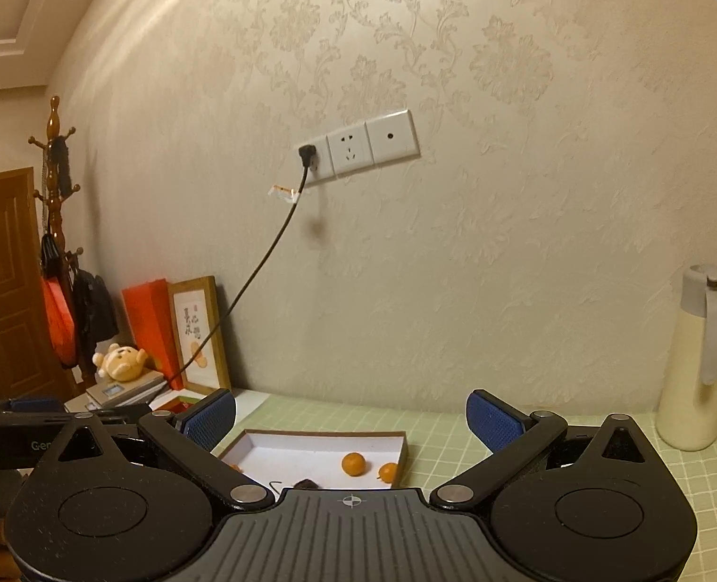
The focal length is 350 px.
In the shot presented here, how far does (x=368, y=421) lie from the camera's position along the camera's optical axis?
68.2 centimetres

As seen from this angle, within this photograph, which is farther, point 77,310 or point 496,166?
point 77,310

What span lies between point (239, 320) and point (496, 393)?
0.664m

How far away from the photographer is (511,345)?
587 mm

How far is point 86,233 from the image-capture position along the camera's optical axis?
1.412 m

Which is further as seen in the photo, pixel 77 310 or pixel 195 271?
pixel 77 310

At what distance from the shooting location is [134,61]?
94.8 cm

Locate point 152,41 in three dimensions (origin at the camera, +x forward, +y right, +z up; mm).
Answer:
(872, -732, 915)

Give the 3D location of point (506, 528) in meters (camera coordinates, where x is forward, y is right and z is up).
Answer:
(0.045, 0.025, -0.039)

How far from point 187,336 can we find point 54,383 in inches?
82.81

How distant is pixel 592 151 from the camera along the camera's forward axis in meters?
0.438

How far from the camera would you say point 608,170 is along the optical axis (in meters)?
0.432

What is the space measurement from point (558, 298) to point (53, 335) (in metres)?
1.631

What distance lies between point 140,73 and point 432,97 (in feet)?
3.654

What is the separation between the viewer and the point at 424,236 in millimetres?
620

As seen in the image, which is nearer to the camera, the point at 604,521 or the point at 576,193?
the point at 604,521

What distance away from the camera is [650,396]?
459 mm

